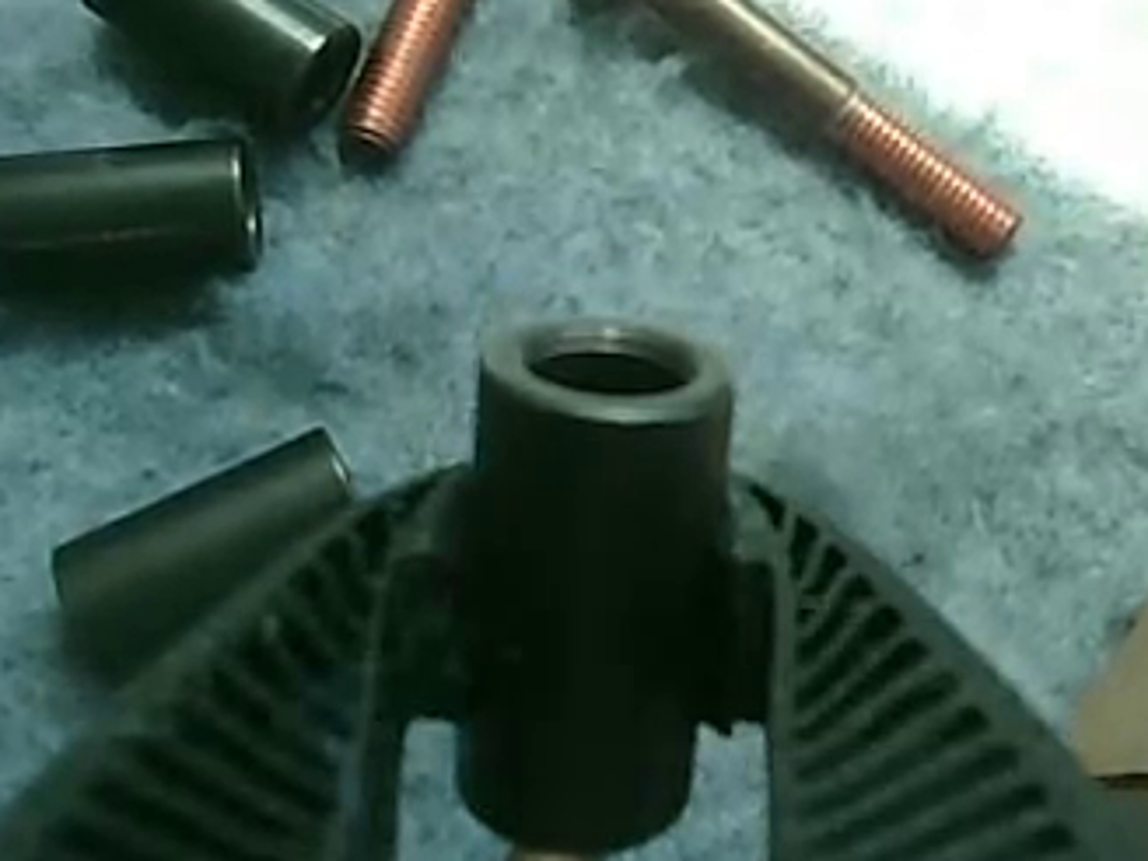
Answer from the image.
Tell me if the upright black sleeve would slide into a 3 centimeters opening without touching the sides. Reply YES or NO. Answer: YES
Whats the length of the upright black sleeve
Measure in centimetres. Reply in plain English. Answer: Maybe 4.0 centimeters.
